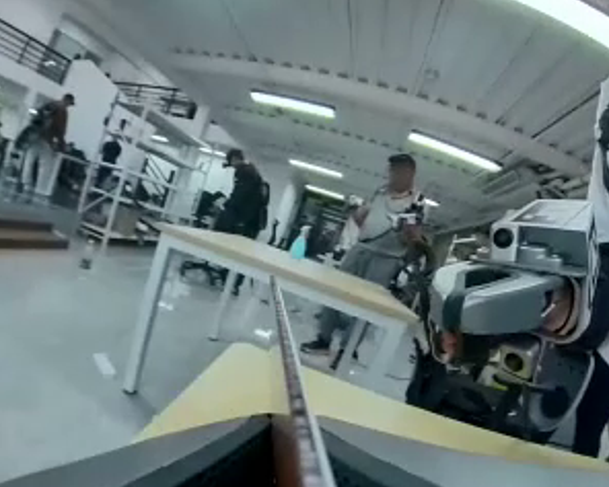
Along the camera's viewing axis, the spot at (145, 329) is 1.10 metres out.
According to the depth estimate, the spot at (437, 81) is 2.93 metres from the camera.
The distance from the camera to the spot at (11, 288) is 1.42 metres.
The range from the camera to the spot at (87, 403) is 0.93 metres.
